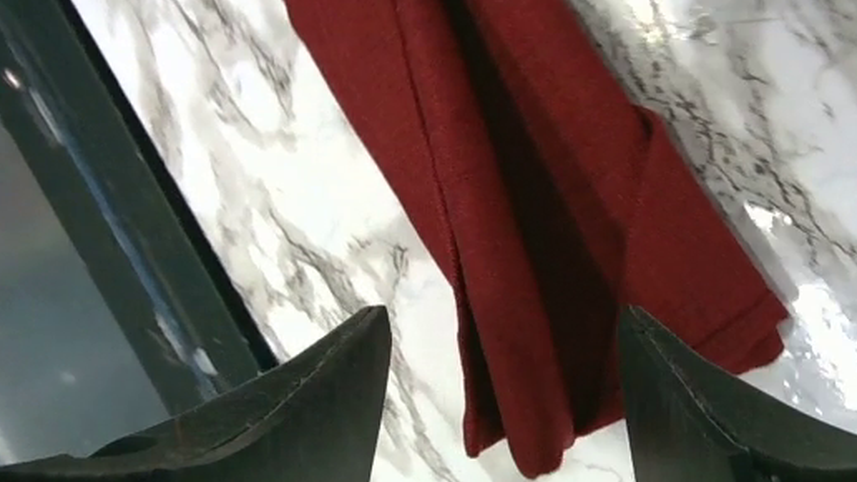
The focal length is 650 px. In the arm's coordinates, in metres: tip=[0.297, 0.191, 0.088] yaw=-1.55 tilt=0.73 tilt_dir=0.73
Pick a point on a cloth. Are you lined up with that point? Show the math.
Cloth: at (550, 198)
Going straight down, the gripper lands at: (610, 240)
Gap right in the image ≈ -0.020 m
Gap up in the image ≈ 0.010 m
Image right, in the arm's axes = (cos(yaw), sin(yaw)) = (cos(-1.55), sin(-1.55)) = (0.021, -1.000)
Image up, in the arm's axes = (-sin(yaw), cos(yaw)) = (1.000, 0.021)
Move = gap right × image right + gap up × image up = -0.020 × (0.021, -1.000) + 0.010 × (1.000, 0.021) = (0.010, 0.020) m
Goal = tip + move = (0.297, 0.191) + (0.010, 0.020) = (0.307, 0.211) m
Length of the move = √(0.010² + 0.020²) = 0.022 m
Lined up (within 0.02 m)? 0.022 ≥ 0.02, so no
